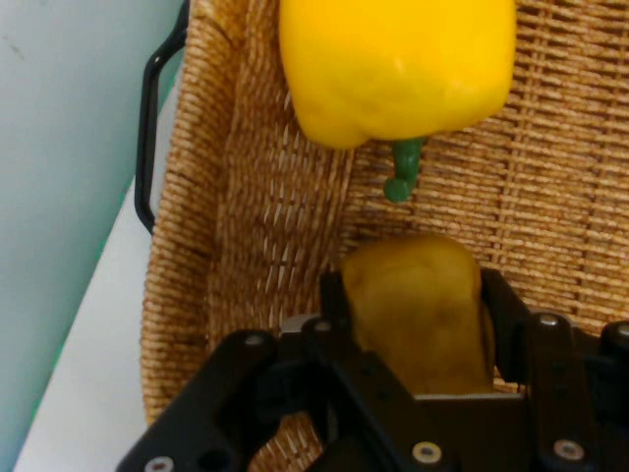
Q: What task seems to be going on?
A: Gripping an object in a basket
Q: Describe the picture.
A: A black gripper holds a brownish-yellow object over a woven basket that also contains a yellow bell pepper with a green stem.
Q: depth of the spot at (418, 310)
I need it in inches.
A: 6.9
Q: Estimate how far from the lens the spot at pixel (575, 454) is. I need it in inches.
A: 3.7
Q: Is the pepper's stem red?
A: No, it's green.
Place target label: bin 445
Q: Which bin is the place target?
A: Bin 445
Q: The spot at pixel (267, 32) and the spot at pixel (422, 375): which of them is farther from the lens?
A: spot at pixel (267, 32)
